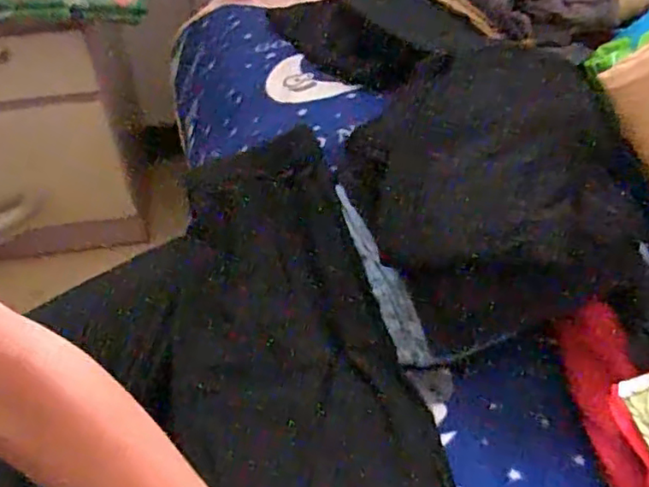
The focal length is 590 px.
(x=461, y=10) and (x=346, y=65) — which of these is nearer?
(x=461, y=10)

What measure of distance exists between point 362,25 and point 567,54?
297mm

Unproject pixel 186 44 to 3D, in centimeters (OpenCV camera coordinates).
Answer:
(-26.2, -37.9, 110.9)

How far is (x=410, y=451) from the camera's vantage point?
57.9 cm

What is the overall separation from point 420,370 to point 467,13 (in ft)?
1.55

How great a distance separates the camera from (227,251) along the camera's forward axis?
2.391 feet

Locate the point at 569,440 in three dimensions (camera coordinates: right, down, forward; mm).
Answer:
(238, 191, 585)

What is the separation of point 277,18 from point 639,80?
0.59m

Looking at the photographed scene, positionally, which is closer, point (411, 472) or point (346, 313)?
point (411, 472)

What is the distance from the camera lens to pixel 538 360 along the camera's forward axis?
62.5 cm

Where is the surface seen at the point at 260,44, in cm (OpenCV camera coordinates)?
(-11.2, -34.6, 101.5)

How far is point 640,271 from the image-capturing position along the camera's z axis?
2.086 ft

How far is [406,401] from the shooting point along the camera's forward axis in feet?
1.99

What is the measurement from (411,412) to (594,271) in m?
0.26

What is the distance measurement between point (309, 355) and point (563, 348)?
26.4 centimetres

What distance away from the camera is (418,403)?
60.7 centimetres

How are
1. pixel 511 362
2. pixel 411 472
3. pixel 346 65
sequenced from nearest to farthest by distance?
pixel 411 472 < pixel 511 362 < pixel 346 65

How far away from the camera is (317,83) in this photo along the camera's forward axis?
89.6 centimetres

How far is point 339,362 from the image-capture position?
0.63 meters

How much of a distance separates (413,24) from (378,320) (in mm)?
447

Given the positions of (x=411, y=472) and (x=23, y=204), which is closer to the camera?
(x=411, y=472)

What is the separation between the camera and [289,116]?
0.87 meters

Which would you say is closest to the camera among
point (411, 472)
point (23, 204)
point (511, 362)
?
point (411, 472)
